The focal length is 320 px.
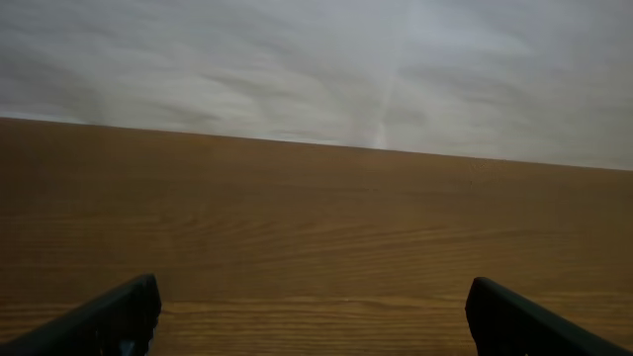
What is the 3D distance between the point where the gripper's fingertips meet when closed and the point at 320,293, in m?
0.242

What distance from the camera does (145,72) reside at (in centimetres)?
55.0

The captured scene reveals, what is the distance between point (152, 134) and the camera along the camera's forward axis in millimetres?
582

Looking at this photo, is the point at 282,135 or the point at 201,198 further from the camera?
the point at 282,135

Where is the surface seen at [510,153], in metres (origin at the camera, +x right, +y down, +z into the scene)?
(0.474, -0.059, 0.748)

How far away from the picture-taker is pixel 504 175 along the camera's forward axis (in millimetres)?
669

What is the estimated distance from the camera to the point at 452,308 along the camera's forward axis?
0.334m

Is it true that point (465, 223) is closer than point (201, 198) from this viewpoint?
No

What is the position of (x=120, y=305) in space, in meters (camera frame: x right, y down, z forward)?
(-0.048, 0.032, 0.081)

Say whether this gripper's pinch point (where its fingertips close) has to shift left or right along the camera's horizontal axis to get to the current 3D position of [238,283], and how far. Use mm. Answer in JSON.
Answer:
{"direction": "left", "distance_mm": 71}

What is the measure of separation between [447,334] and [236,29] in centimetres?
52.8

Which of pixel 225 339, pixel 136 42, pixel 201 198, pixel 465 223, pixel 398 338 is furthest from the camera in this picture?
pixel 136 42

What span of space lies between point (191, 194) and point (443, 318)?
0.342 m

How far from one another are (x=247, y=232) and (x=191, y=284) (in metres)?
0.096

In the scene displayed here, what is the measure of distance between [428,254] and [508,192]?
309 mm

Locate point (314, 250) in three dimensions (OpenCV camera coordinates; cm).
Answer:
(0.6, 8.5, 38.0)

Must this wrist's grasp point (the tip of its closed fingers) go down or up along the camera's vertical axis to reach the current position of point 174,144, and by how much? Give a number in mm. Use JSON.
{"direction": "up", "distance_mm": 96}

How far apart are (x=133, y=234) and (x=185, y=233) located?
56 mm

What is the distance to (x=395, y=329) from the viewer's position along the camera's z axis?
29.9 centimetres

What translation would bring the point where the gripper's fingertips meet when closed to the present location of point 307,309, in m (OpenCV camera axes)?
(-0.002, 0.088, 0.209)

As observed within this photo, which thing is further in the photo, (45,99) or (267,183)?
(45,99)

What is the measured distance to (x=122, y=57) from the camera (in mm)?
532

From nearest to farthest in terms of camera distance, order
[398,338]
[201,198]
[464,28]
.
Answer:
[398,338] < [201,198] < [464,28]

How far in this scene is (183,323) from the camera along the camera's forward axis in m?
0.273

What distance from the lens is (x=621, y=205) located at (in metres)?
0.632

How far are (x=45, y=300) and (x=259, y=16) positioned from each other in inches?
18.82

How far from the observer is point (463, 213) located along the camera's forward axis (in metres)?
0.509
